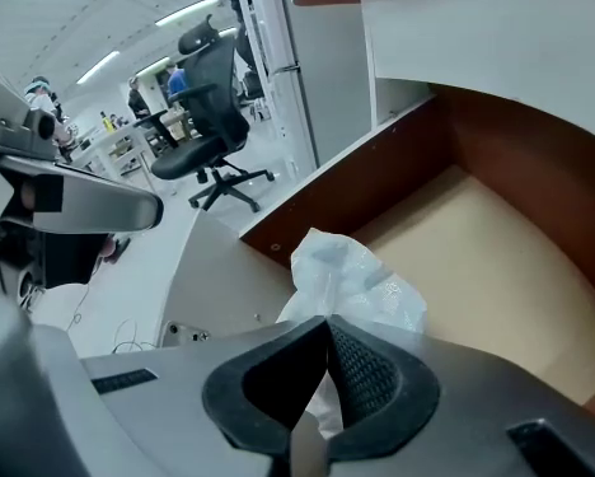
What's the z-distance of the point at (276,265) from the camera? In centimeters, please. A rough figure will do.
26 centimeters
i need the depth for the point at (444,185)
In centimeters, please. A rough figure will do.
18 centimeters
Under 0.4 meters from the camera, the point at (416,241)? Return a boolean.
True
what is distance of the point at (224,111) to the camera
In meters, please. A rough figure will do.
0.91 meters
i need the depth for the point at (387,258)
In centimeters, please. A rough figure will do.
19 centimeters
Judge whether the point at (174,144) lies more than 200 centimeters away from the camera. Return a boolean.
False
